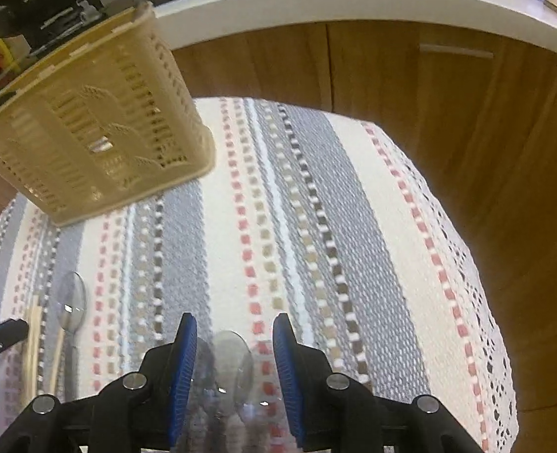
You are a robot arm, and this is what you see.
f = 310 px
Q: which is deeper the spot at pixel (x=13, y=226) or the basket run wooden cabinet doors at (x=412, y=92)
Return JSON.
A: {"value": "basket run wooden cabinet doors at (x=412, y=92)"}
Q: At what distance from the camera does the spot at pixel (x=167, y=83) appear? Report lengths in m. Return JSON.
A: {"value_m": 0.181}
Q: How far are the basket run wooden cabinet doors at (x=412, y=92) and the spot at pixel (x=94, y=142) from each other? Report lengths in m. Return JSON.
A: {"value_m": 0.435}
